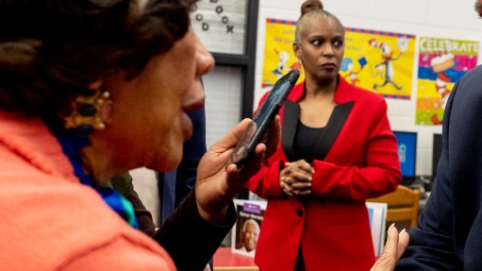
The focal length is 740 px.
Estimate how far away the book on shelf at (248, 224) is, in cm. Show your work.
Endpoints: (250, 200), (245, 255)
Actual size ≈ 27.2 cm
Apparent size = √((250 − 245)² + (255 − 200)²) = 55 px
Distance from the camera = focal length × actual size / apparent size = 740 × 27.2 / 55 = 366.0 cm
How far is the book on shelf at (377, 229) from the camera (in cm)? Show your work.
Endpoints: (377, 202), (377, 257)
Actual size ≈ 26.7 cm
Apparent size = 257 − 202 = 55 px
Distance from the camera = focal length × actual size / apparent size = 740 × 26.7 / 55 = 359.2 cm
